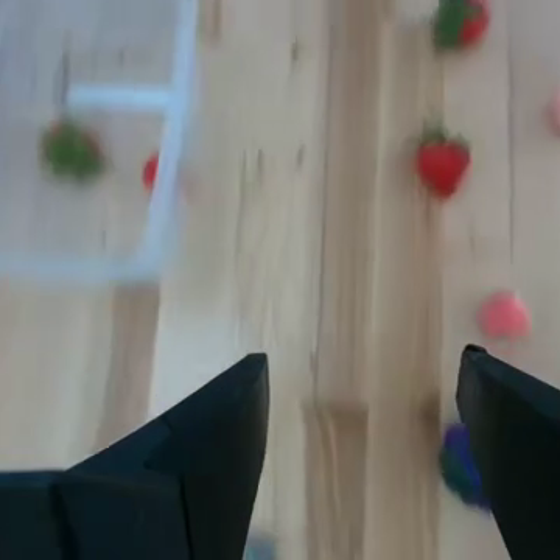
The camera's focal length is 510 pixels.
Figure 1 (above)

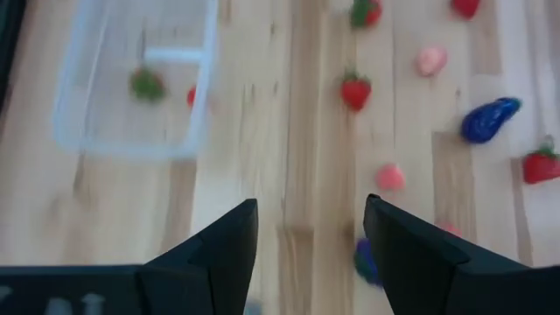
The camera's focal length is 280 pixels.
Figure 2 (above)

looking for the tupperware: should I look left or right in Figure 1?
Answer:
Left
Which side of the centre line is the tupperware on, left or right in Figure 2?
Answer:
Left
